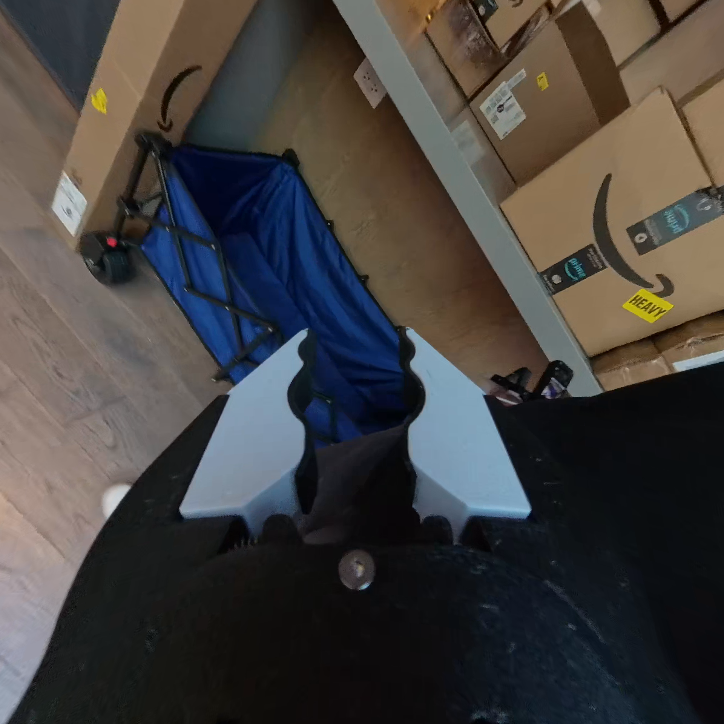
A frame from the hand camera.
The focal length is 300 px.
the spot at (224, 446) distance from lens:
8cm
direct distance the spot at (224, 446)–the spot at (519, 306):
81cm
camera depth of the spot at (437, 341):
121cm
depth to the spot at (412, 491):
7cm
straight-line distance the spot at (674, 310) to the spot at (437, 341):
66cm
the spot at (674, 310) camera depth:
68cm
